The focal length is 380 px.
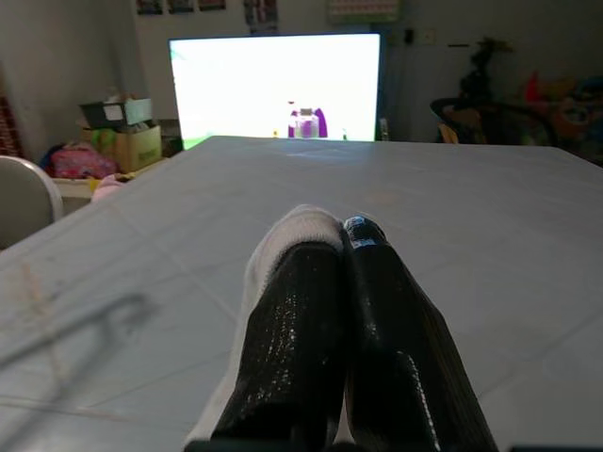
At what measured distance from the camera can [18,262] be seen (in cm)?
38.3

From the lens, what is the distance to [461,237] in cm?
39.6

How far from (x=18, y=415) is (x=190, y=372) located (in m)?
0.09

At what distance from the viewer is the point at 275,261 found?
3.10 inches

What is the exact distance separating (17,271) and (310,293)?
404 millimetres

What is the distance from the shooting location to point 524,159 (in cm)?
84.5

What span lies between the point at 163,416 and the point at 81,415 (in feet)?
0.15

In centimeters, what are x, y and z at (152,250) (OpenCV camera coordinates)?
(-14.7, 2.9, 38.4)

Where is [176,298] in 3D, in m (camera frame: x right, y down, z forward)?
(-0.097, 0.061, 0.306)

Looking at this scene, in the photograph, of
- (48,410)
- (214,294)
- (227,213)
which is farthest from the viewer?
(227,213)

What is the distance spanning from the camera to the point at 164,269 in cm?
34.7

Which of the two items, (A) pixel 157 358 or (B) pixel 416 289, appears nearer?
(B) pixel 416 289

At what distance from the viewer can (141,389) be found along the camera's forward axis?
226mm

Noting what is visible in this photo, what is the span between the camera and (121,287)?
323mm

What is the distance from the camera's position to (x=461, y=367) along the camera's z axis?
0.06 meters

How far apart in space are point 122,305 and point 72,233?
0.605 ft

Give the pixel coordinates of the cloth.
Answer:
(282, 235)

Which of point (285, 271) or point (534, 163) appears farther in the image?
point (534, 163)
